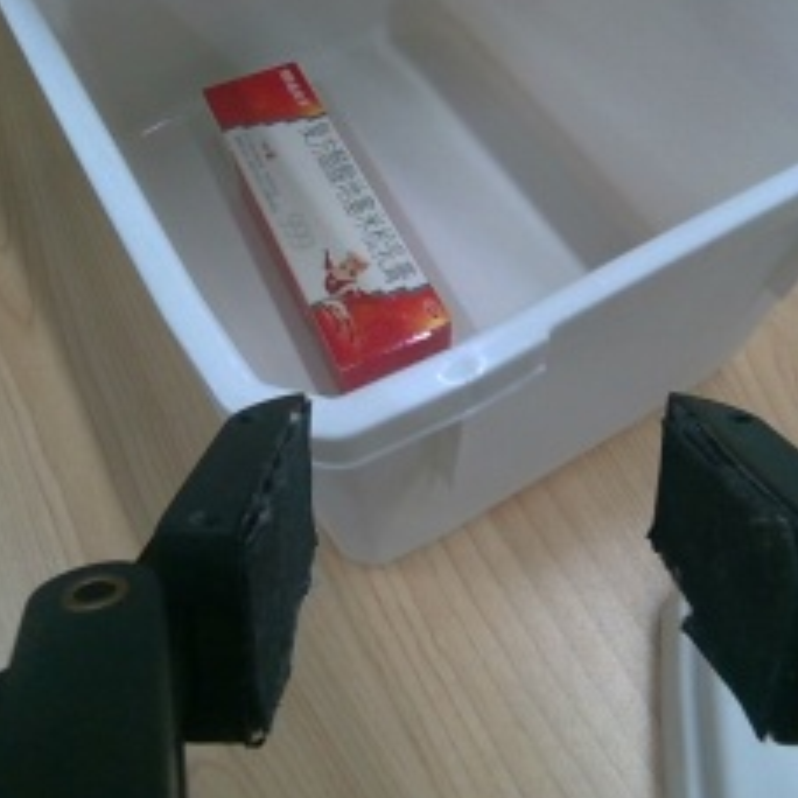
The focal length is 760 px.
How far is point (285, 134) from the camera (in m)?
0.29
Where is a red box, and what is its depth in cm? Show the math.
Location: (358, 281)
Edge pixels: (270, 245), (377, 193)
Size in the image = sqrt((377 - 270)^2 + (245 - 193)^2) = 119 px
Actual size ≈ 4.3 cm
Distance = focal length * actual size / size in the image = 760 * 4.3 / 119 = 27.5 cm
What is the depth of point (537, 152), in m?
0.31
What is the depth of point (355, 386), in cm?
25.2
